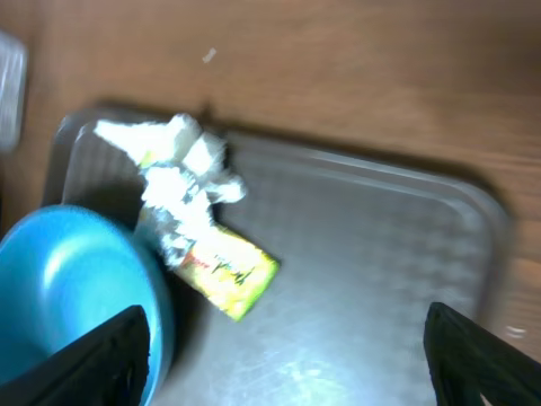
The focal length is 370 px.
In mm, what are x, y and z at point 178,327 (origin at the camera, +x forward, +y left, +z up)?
(327, 82, -111)

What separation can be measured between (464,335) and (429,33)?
0.25 m

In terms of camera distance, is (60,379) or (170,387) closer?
(60,379)

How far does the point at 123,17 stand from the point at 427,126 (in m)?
0.30

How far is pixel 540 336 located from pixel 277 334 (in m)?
0.18

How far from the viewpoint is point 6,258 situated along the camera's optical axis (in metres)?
0.34

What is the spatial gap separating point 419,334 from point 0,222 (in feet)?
1.46

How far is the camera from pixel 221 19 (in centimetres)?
32.2

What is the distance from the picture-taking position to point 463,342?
75 millimetres

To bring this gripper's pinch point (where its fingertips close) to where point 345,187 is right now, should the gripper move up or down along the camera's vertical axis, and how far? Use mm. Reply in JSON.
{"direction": "up", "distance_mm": 46}

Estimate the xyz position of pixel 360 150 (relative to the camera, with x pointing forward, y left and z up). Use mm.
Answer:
(279, -69, 40)

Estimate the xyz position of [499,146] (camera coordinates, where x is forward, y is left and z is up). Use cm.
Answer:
(24.5, -15.7, 3.9)

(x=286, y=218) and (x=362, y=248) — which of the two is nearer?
(x=362, y=248)

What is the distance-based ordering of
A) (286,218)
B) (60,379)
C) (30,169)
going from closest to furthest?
(60,379)
(286,218)
(30,169)

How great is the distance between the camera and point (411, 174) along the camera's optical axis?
260 mm

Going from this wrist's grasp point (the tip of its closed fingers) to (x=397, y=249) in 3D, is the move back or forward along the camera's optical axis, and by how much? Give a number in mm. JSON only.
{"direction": "forward", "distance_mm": 170}

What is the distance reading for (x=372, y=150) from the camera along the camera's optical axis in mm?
275

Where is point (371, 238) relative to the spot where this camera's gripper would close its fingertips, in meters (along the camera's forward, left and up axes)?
(0.177, -0.074, 0.008)

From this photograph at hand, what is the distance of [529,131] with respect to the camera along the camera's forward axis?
0.24 metres

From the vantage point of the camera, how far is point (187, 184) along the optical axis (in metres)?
0.30

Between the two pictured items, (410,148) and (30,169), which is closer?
(410,148)

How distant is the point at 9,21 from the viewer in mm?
417

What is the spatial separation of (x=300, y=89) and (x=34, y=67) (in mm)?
307

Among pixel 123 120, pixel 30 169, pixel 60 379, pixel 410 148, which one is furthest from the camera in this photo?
pixel 30 169

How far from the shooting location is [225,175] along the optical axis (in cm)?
30.5

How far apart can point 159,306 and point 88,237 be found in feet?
0.39

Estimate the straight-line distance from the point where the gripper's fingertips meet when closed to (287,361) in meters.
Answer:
0.22
